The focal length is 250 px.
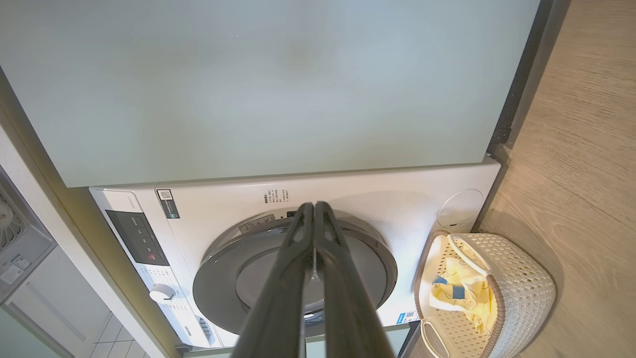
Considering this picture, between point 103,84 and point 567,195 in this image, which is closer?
point 103,84

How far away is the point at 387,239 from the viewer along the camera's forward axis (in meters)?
0.555

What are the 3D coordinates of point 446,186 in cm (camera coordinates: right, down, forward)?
(27.1, 1.6, 50.0)

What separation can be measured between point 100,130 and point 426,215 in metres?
0.608

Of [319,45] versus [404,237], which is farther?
[404,237]

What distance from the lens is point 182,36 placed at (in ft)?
1.014

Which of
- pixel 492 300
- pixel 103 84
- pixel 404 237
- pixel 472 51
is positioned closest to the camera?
pixel 103 84

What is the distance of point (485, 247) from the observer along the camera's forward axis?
1.527 feet

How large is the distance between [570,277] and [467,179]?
0.233 metres

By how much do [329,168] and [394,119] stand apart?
13.8 centimetres

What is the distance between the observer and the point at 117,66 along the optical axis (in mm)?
312

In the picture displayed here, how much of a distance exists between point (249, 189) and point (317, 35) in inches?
10.54

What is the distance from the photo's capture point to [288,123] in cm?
38.7

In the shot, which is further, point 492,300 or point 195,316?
point 195,316

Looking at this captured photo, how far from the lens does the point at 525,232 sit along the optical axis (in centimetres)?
47.4

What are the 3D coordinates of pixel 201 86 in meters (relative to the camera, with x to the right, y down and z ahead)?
(-0.162, -0.130, 0.342)

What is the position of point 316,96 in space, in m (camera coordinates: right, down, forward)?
(0.001, -0.126, 0.372)

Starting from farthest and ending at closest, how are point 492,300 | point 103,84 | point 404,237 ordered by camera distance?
1. point 404,237
2. point 492,300
3. point 103,84

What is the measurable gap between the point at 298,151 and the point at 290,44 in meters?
0.161

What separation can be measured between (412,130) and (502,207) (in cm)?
30.2

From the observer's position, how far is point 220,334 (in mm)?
670

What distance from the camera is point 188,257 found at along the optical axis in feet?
1.638

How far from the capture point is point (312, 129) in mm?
397
